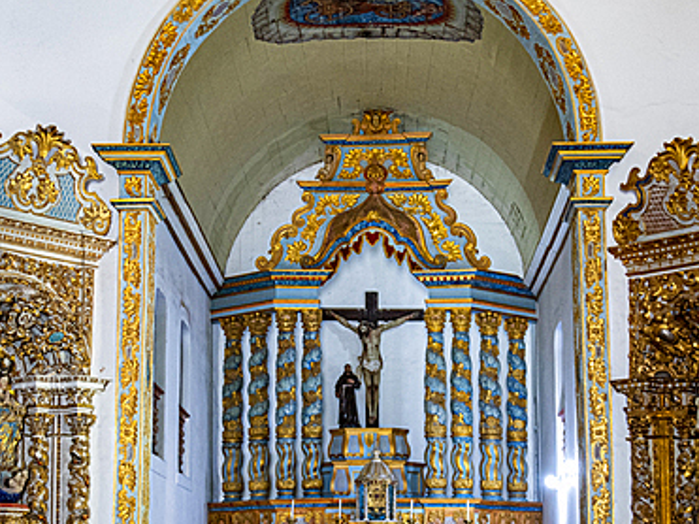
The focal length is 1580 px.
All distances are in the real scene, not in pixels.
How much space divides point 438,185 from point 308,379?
10.8 ft

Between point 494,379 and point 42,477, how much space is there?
951 cm

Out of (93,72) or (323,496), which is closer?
(93,72)

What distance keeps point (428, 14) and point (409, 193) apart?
4.17 m

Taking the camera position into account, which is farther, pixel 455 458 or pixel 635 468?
pixel 455 458

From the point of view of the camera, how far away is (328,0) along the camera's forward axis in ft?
59.6

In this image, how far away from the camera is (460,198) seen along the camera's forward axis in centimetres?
2444

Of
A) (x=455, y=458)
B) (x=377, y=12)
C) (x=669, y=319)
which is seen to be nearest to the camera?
(x=669, y=319)

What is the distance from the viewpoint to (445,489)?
71.2 feet

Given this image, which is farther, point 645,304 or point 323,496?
point 323,496

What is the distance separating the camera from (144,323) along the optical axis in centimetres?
1463

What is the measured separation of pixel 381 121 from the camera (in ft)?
72.5

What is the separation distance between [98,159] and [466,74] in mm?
6630

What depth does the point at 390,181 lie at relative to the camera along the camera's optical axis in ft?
72.6

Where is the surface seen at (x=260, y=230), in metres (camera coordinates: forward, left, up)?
(24.16, 1.35, 0.47)

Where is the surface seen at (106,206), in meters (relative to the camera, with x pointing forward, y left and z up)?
(14.30, 2.20, 0.50)

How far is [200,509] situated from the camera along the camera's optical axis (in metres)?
21.2

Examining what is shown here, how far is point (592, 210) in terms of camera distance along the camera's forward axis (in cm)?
1458

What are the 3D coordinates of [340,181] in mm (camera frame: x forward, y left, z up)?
(22183, 131, 1121)

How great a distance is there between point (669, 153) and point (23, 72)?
6092mm

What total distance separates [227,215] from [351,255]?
1.89 m

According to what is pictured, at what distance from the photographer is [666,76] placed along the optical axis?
14.9 m

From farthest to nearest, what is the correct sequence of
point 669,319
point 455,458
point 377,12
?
point 455,458, point 377,12, point 669,319
